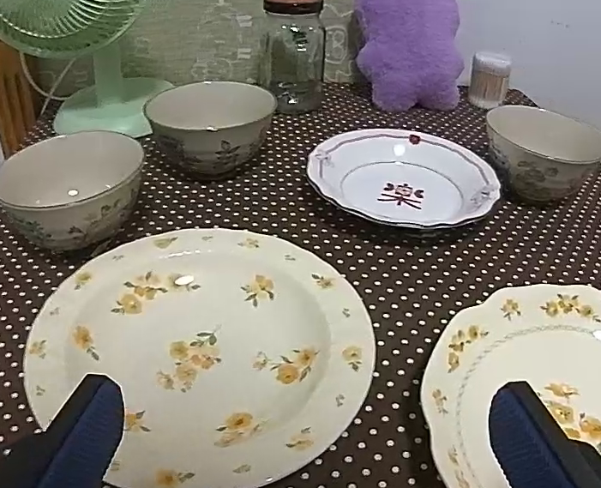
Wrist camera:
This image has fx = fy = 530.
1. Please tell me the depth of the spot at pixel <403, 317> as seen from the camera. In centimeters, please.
Approx. 36 centimeters.
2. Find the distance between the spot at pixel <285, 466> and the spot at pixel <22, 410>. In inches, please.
Approx. 7 inches.
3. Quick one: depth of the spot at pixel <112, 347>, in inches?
Approx. 12 inches.
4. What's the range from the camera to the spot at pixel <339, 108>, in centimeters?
Approx. 65 centimeters.
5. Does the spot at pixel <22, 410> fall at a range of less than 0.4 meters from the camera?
Yes.
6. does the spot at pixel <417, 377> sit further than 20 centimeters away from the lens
Yes.
